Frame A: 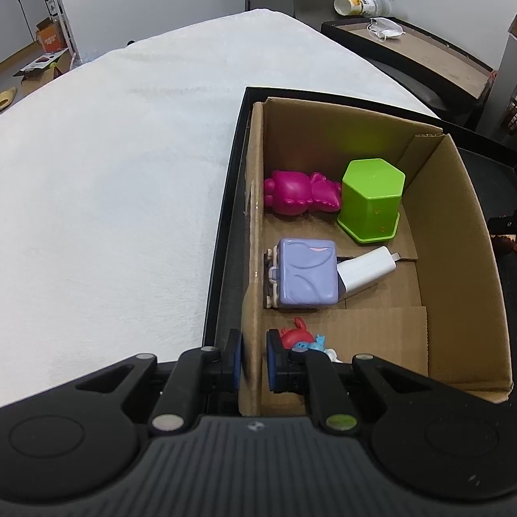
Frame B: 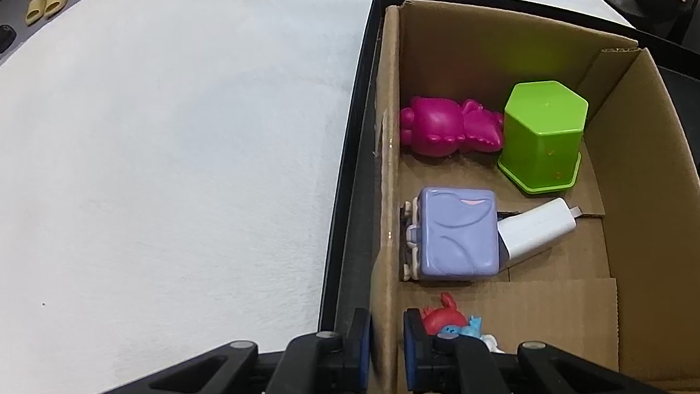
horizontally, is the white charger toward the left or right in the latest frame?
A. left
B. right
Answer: B
